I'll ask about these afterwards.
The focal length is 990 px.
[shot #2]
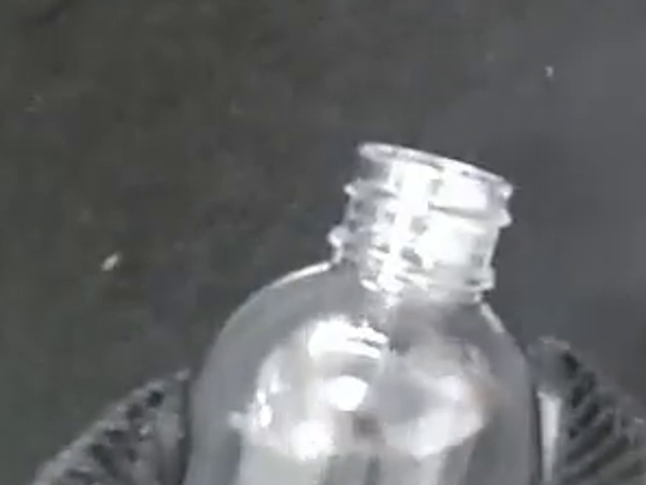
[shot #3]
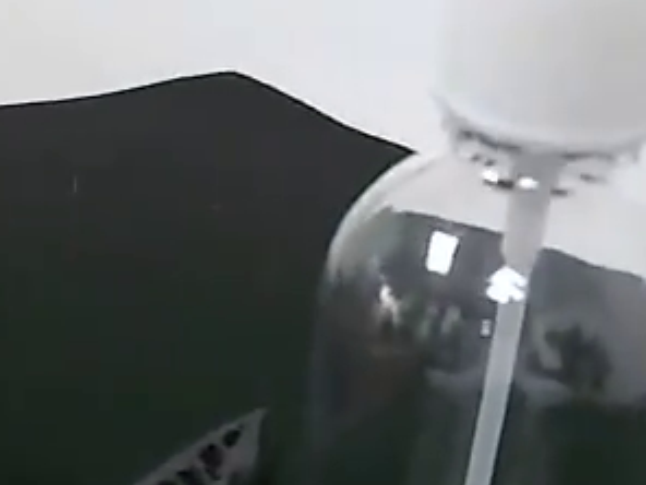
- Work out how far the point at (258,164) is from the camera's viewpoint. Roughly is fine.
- The depth is 39 centimetres.
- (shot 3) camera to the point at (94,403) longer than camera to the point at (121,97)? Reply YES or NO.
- NO
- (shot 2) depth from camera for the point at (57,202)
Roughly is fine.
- That's 15 centimetres.
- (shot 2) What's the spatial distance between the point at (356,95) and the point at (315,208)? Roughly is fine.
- 2 centimetres or so.
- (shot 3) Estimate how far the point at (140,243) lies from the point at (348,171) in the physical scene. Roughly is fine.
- Estimated: 11 centimetres.
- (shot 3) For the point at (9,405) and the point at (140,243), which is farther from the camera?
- The point at (140,243) is farther.
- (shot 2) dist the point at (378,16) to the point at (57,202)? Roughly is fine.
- 6 centimetres or so.
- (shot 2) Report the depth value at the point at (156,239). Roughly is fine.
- It's about 15 centimetres away.
